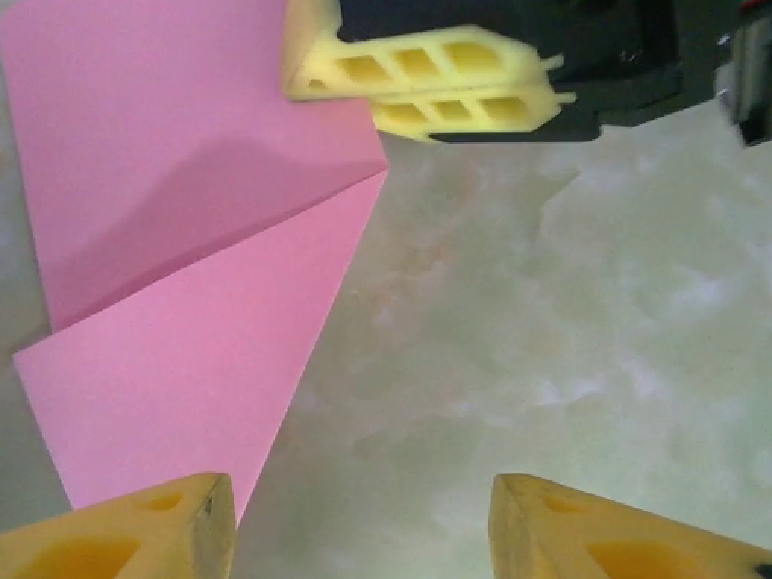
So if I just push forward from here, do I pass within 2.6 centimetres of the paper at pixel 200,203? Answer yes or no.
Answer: no
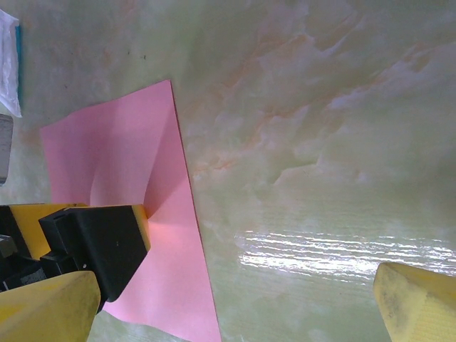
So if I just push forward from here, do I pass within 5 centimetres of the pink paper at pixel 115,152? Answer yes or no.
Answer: no
